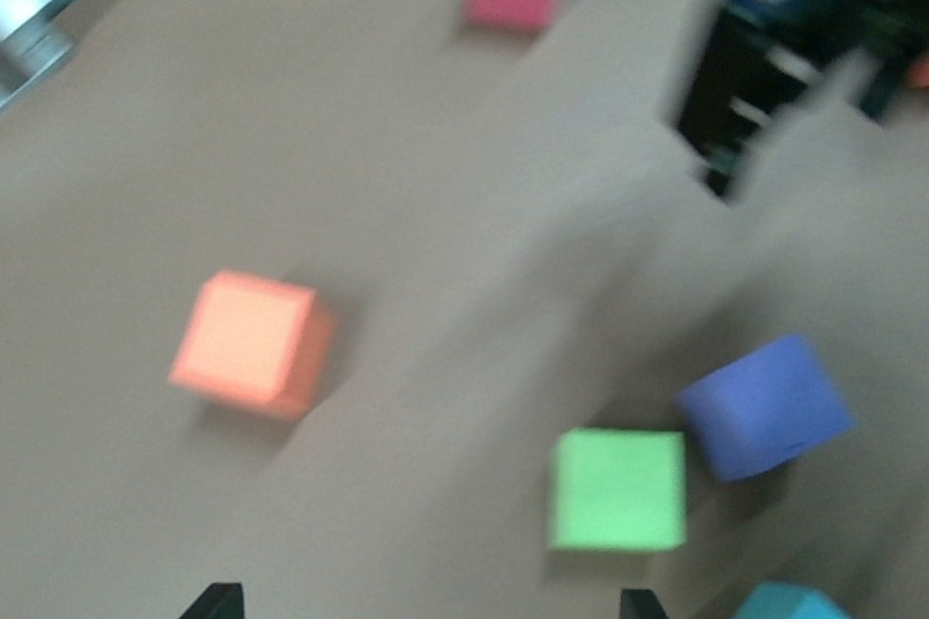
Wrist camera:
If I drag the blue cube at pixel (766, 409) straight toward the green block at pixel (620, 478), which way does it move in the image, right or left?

Left.

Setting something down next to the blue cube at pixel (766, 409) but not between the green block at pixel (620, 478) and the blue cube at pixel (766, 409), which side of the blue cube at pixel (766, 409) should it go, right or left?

Right.

